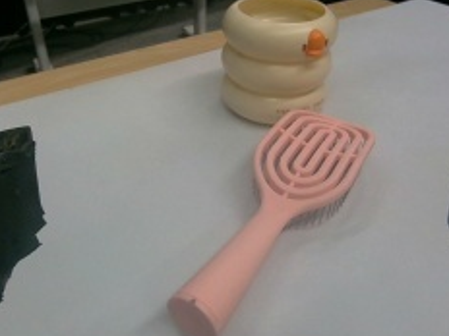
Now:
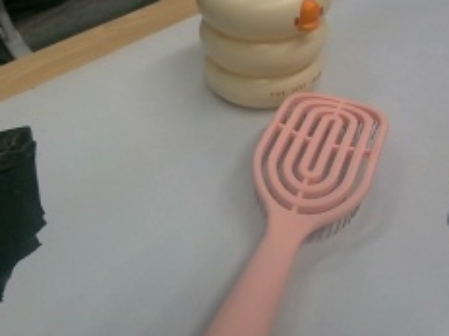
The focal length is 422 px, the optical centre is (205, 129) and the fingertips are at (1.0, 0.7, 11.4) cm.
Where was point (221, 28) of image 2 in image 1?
[241, 48]
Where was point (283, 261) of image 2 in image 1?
[268, 235]
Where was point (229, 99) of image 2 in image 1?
[240, 114]
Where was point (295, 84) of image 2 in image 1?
[299, 105]
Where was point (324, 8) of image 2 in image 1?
[329, 41]
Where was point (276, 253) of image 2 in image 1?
[263, 227]
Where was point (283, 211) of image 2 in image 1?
[275, 196]
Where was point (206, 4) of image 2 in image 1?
[229, 28]
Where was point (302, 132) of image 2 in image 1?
[300, 138]
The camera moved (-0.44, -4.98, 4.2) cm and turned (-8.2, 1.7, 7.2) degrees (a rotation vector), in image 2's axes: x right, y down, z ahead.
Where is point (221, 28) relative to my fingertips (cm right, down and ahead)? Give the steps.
Same point in image 1: (241, 48)
Lens distortion: small
With the camera's turn undone = (241, 48) rotated by (8.2, -1.7, -7.2) degrees = (215, -20)
Shift in y = -20 - 28 = -48 px
Pixels from centre = -20 - 129 = -149 px
Depth = (focal length × move down - pixels from centre × move ahead) / shift = (422 × (-4.98) - (-149) × 4.2) / (-48) = (-2101.56 - (-625.8)) / (-48) = -1475.76 / (-48) = 30.7 cm
Right of the camera = (x - centre x) × depth / focal length = (221 - 205) × 30.7 / 422 = 1.2 cm
Down from the camera = (y - centre y) × depth / focal length = (28 - 129) × 30.7 / 422 = -7.3 cm
From the fingertips = (right, down, depth) - fingertips = (1.2, -7.3, 30.7) - (1.0, 0.7, 11.4) = (0.2, -8.0, 19.3) cm
Between the fingers? no
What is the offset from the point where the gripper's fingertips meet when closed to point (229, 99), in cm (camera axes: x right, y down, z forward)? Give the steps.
Same point in image 1: (240, 114)
Lens distortion: small
With the camera's turn undone = (240, 114) rotated by (8.2, -1.7, -7.2) degrees = (222, 49)
Shift in y = 49 - 99 = -50 px
Pixels from centre = 49 - 129 = -80 px
Depth = (focal length × move down - pixels from centre × move ahead) / shift = (422 × (-4.98) - (-80) × 4.2) / (-50) = (-2101.56 - (-336)) / (-50) = -1765.56 / (-50) = 35.3 cm
Right of the camera = (x - centre x) × depth / focal length = (229 - 205) × 35.3 / 422 = 2.0 cm
Down from the camera = (y - centre y) × depth / focal length = (99 - 129) × 35.3 / 422 = -2.5 cm
From the fingertips = (right, down, depth) - fingertips = (2.0, -2.5, 35.3) - (1.0, 0.7, 11.4) = (1.0, -3.2, 23.9) cm
Between the fingers? no
